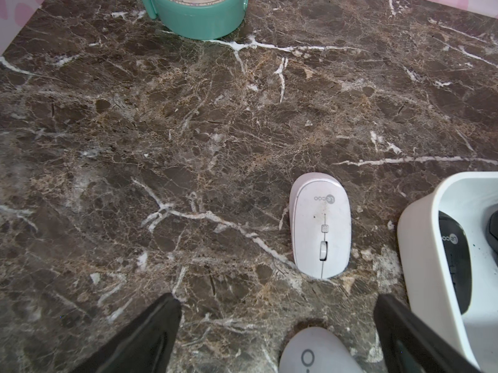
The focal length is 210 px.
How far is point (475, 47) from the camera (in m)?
0.334
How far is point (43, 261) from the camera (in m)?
0.184
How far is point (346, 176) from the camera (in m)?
0.242
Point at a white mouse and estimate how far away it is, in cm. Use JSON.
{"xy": [321, 226], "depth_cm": 19.2}
